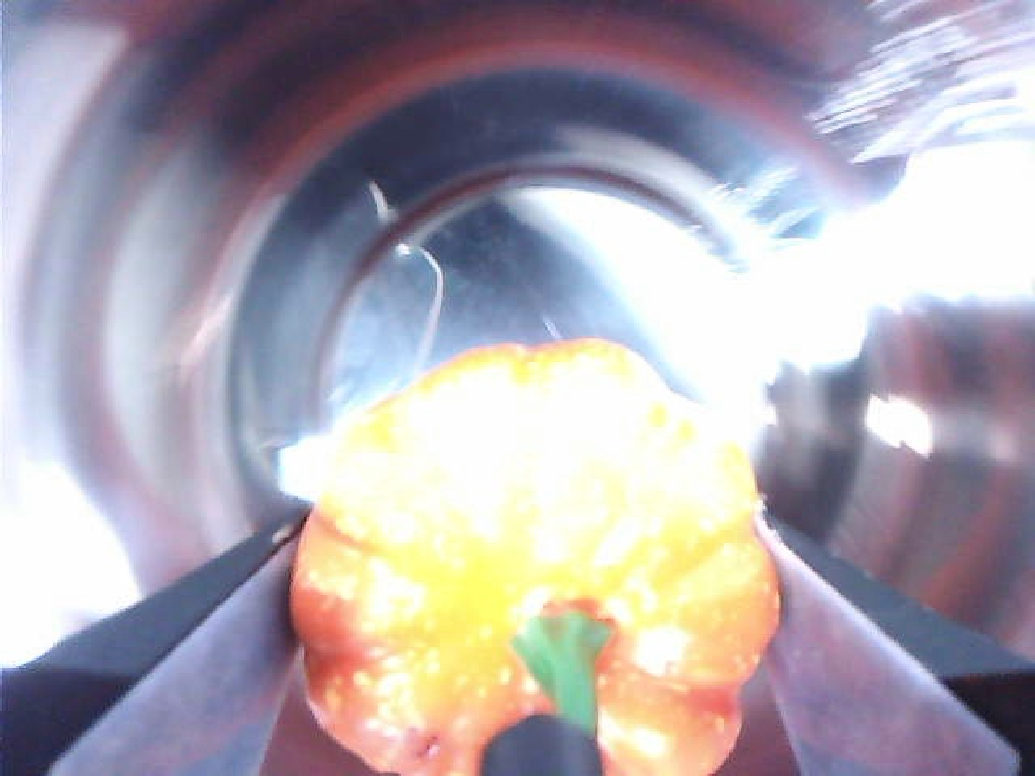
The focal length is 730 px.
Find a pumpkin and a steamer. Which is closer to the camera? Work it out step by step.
Pumpkin: at (534, 550), depth ~ 10.1 cm
Steamer: at (487, 274), depth ~ 21.2 cm
Depths: 10.1 < 21.2
Closer: pumpkin
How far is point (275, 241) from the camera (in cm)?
18.0
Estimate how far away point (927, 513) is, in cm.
17.9
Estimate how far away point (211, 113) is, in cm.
15.1
